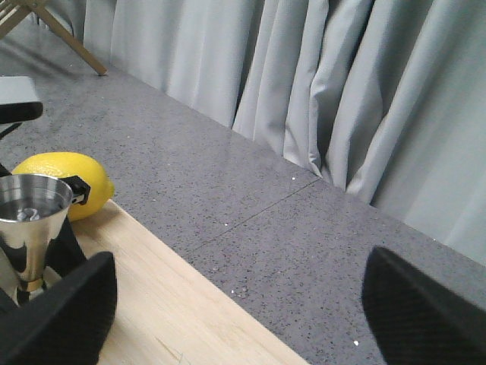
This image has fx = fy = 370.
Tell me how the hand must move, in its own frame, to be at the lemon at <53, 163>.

0.167 meters left, 0.036 meters down, 0.217 meters forward

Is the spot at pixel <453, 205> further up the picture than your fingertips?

Yes

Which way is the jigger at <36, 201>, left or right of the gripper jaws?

Left

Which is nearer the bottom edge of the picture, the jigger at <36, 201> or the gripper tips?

The gripper tips

